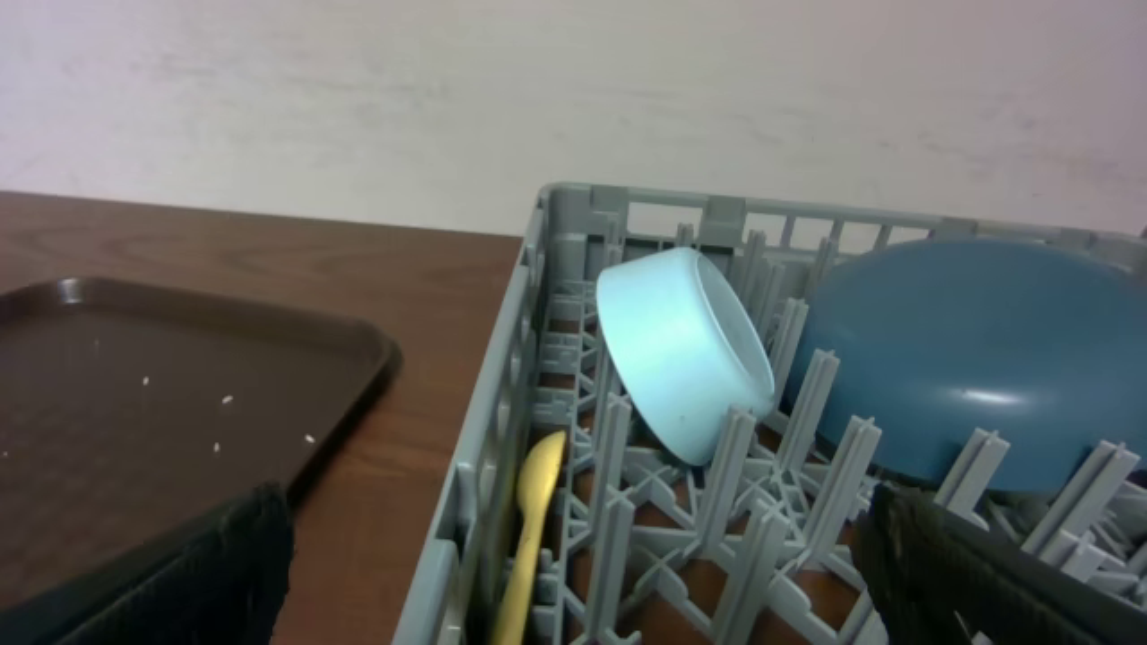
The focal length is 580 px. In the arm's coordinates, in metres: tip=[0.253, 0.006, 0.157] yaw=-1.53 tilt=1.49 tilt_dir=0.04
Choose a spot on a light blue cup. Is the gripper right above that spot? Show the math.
Light blue cup: pixel (690, 361)
Going straight down, the gripper lands: below the picture
Gap right in the picture ≈ 0.055 m
Gap up in the picture ≈ 0.153 m
Picture right, in the arm's axes = (cos(yaw), sin(yaw)) = (cos(-1.53), sin(-1.53)) = (0.041, -0.999)
Picture up, in the arm's axes = (-sin(yaw), cos(yaw)) = (0.999, 0.041)
Move = gap right · picture right + gap up · picture up = 0.055 · (0.041, -0.999) + 0.153 · (0.999, 0.041) = (0.155, -0.049) m
Goal = tip + move = (0.253, 0.006) + (0.155, -0.049) = (0.408, -0.043) m
Distance to move = √(0.155² + (-0.049)²) = 0.163 m
Lined up (within 0.02 m)? 0.163 ≥ 0.02, so no
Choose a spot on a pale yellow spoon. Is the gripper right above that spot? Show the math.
Pale yellow spoon: pixel (543, 459)
Going straight down, the gripper lands: below the picture
Gap right in the picture ≈ -0.010 m
Gap up in the picture ≈ 0.157 m
Picture right, in the arm's axes = (cos(yaw), sin(yaw)) = (cos(-1.53), sin(-1.53)) = (0.041, -0.999)
Picture up, in the arm's axes = (-sin(yaw), cos(yaw)) = (0.999, 0.041)
Move = gap right · picture right + gap up · picture up = -0.010 · (0.041, -0.999) + 0.157 · (0.999, 0.041) = (0.156, 0.016) m
Goal = tip + move = (0.253, 0.006) + (0.156, 0.016) = (0.409, 0.022) m
Distance to move = √(0.156² + 0.016²) = 0.157 m
Lined up (within 0.02 m)? 0.157 ≥ 0.02, so no
